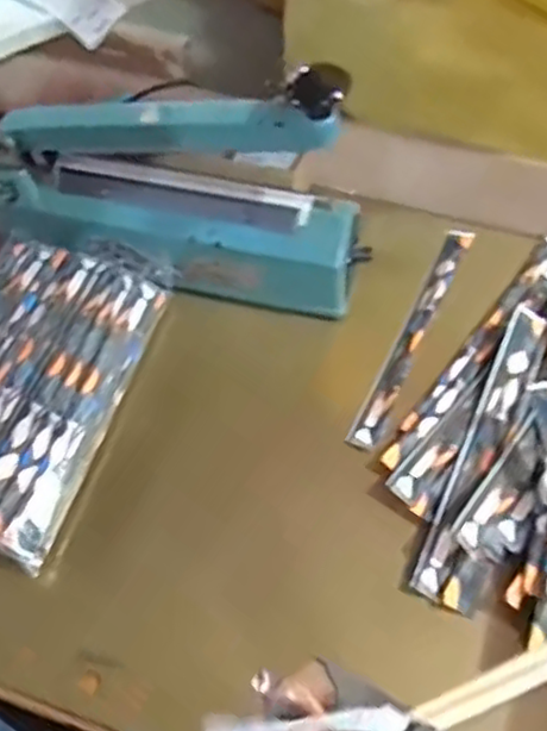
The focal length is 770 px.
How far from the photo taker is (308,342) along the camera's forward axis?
24.77 inches

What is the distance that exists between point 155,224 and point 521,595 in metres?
0.39

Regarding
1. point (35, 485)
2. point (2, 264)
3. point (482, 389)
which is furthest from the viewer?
point (2, 264)

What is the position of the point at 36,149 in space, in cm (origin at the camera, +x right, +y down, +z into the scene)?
(-18.4, -16.7, 59.7)

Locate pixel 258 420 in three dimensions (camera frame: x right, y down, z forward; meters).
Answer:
(-0.012, 0.044, 0.607)

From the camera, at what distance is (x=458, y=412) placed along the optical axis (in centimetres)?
56.9

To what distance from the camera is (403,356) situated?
0.61 meters

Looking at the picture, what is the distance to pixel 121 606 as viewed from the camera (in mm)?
526

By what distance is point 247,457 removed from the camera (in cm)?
59.6

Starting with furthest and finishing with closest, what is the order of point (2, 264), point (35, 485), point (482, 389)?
point (2, 264), point (482, 389), point (35, 485)

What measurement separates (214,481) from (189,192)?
22.7cm

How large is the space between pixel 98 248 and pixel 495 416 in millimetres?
341

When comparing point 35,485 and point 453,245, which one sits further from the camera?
point 453,245

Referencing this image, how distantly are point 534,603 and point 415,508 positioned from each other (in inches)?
3.78

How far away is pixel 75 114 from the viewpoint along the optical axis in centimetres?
57.8

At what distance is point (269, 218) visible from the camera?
59.5cm

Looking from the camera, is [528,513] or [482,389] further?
[482,389]

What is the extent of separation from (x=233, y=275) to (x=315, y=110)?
15.5 cm

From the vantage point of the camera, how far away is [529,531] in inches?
20.12

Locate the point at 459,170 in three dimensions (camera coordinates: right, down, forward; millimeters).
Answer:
(166, -174, 697)

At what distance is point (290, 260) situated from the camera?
59.9cm

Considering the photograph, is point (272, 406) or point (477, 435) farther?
point (272, 406)

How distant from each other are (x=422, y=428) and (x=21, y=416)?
0.29 meters
